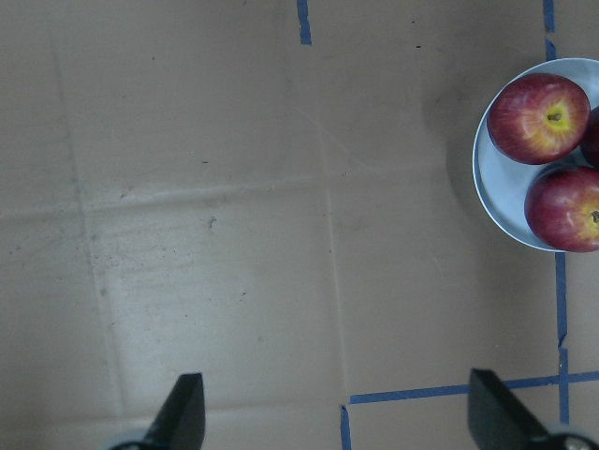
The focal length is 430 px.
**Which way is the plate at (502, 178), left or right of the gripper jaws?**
Right

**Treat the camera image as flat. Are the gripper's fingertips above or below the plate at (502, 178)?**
Below

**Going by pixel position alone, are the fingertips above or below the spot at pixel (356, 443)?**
Above

